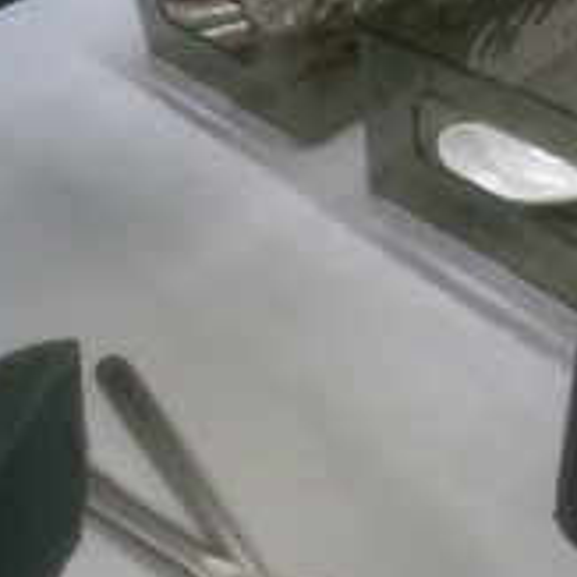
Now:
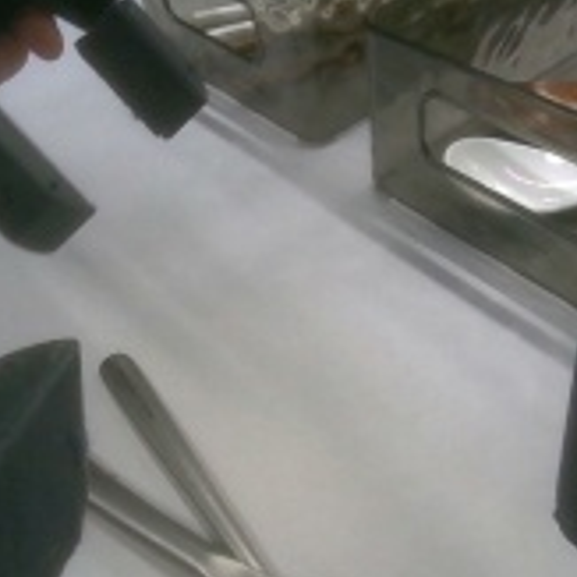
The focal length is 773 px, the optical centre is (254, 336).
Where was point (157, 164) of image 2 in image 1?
[151, 165]
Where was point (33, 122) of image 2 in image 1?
[23, 124]
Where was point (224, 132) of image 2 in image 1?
[218, 132]
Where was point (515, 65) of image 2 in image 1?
[509, 65]
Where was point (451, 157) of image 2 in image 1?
[445, 157]
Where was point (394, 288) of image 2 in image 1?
[390, 288]
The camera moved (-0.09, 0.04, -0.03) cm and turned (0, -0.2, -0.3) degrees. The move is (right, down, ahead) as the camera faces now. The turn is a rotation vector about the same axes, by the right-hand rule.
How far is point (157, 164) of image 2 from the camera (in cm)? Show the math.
Same point in image 1: (151, 165)
Lens distortion: small
Corrected for the turn = (151, 165) rotated by (0, 0.2, 0.3) degrees = (155, 165)
Disparity in x = 155 - 157 = -2 px, too small to triangulate
Depth ~ 37.4 cm
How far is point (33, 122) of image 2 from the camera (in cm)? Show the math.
Same point in image 1: (23, 124)
Lens distortion: small
Corrected for the turn = (23, 124) rotated by (0, 0.2, 0.3) degrees = (27, 123)
Disparity in x = 27 - 33 = -6 px, too small to triangulate
Depth ~ 41.5 cm
